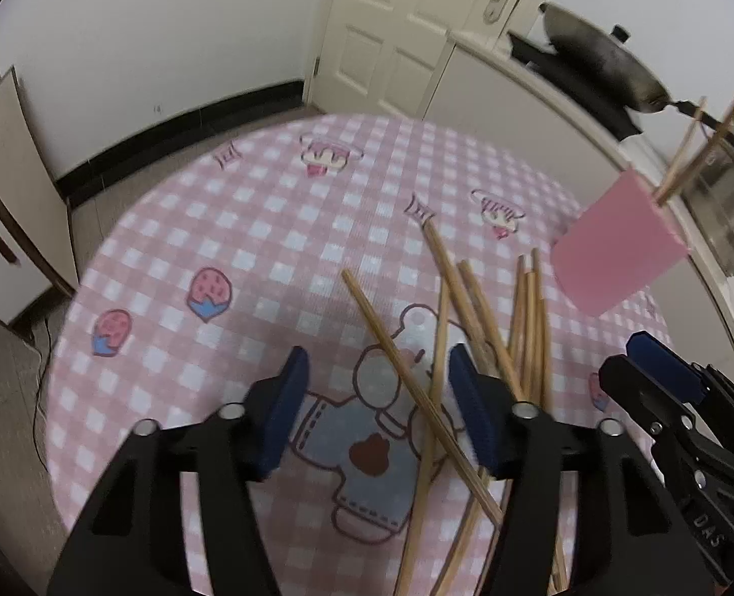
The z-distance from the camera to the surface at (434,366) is 166 mm.
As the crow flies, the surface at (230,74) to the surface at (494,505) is 1628 mm.
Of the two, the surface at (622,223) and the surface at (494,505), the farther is the surface at (622,223).
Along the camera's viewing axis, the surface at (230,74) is 1065 mm out.
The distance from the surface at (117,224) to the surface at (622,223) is 345 mm.
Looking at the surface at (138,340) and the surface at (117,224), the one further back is the surface at (117,224).
